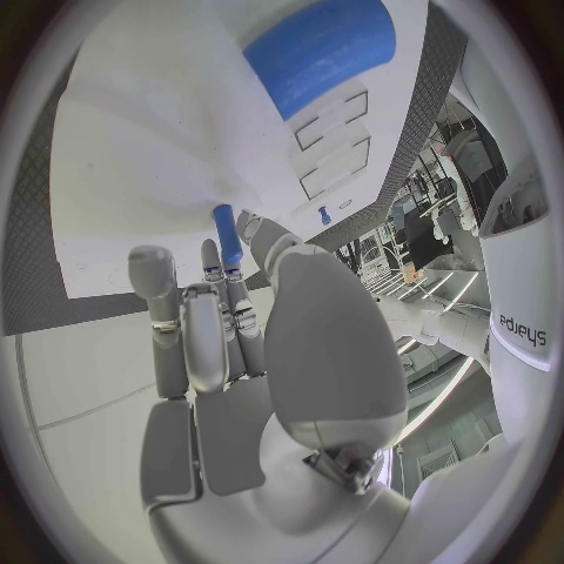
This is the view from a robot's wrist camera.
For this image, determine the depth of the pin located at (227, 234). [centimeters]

~12.1 cm

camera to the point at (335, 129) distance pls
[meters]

~0.097 m

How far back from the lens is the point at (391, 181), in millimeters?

~234 mm

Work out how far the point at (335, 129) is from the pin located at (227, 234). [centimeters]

~11.0 cm

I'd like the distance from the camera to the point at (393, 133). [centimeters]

~11.7 cm

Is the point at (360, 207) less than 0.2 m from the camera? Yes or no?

no

